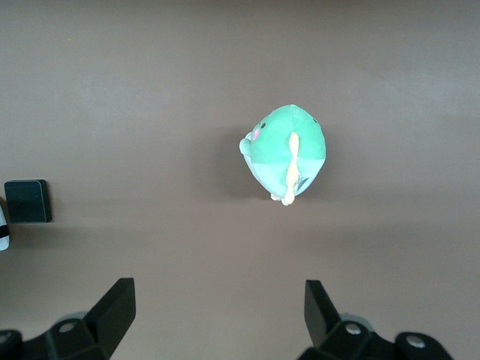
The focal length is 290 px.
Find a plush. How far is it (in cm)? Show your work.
Pixel: (283, 150)
Edges: (257, 179), (317, 122)
Span in pixels = sqrt((317 - 257)^2 + (179 - 122)^2) = 83 px
Real span ≈ 11.1 cm
Depth = focal length * real span / span in pixels = 290 * 11.1 / 83 = 38.8 cm
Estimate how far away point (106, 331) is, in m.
0.118
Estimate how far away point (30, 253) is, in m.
0.579
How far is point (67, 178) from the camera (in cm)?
55.5
